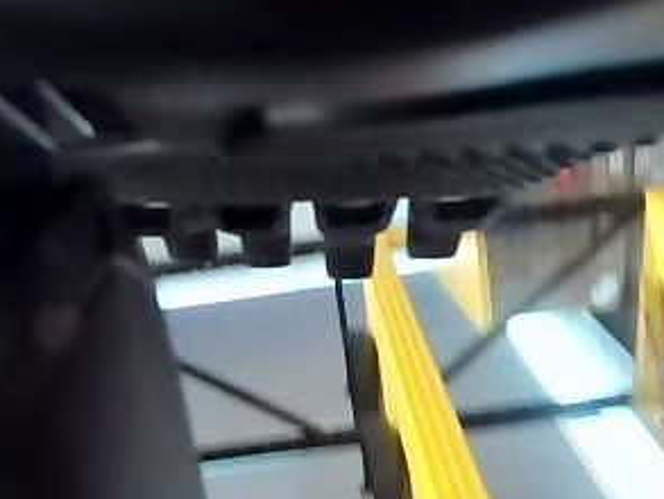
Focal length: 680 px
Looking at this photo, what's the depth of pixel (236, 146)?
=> Its depth is about 65 mm.
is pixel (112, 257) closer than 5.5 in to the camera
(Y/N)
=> Y.
